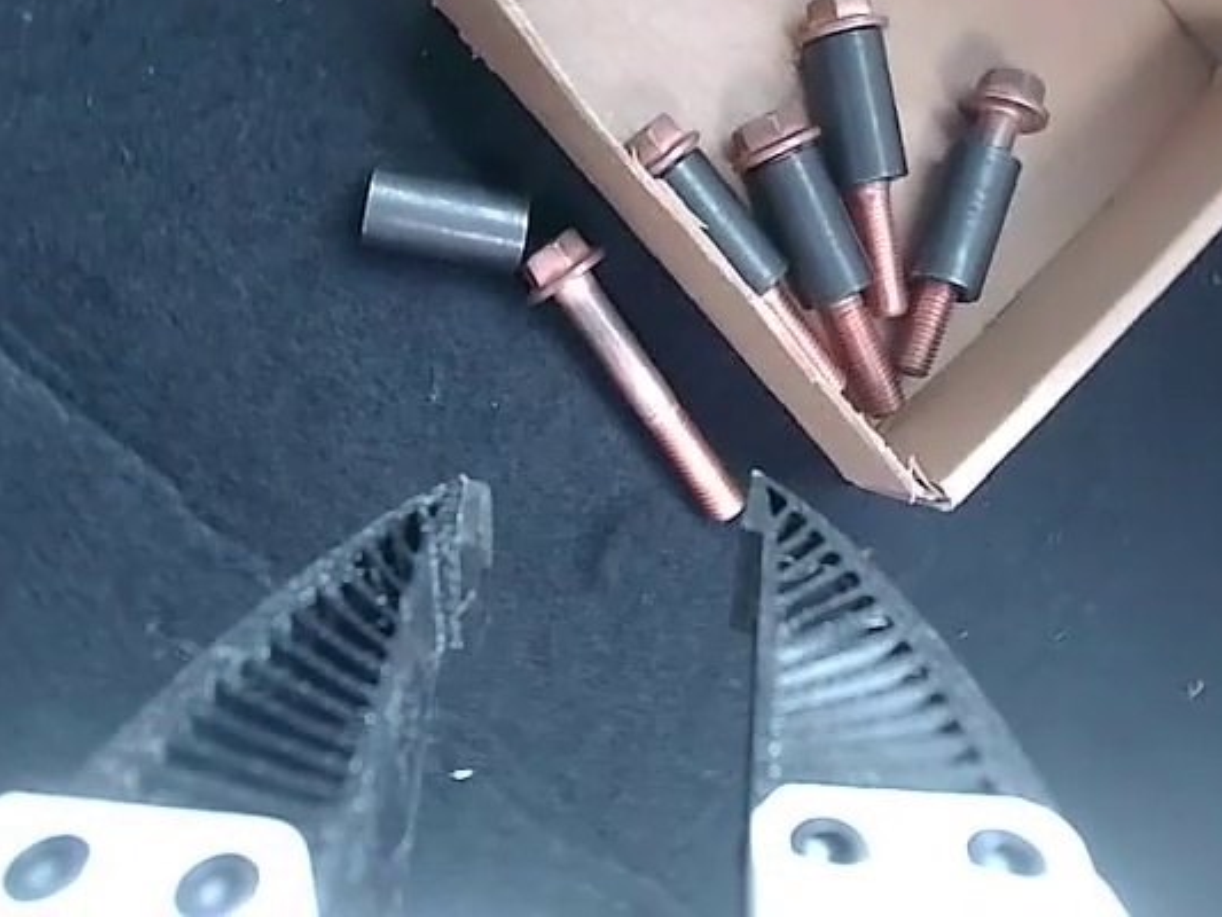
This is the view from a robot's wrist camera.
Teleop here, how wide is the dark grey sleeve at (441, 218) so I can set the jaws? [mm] 17 millimeters
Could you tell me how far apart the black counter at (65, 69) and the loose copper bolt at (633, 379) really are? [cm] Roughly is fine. 14 centimeters
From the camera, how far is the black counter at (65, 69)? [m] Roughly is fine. 0.22 meters
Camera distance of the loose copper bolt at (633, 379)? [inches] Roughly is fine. 9 inches
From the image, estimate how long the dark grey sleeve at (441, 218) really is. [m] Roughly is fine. 0.03 meters
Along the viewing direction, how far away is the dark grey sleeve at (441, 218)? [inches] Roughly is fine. 9 inches
